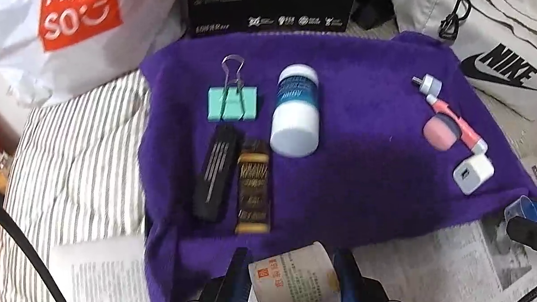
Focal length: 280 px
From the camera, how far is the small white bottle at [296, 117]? Approximately 19.6 centimetres
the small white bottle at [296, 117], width Approximately 3.3 centimetres
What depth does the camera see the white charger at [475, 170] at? Approximately 20.5 centimetres
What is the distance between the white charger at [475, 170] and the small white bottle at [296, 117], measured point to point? Approximately 16.4 centimetres
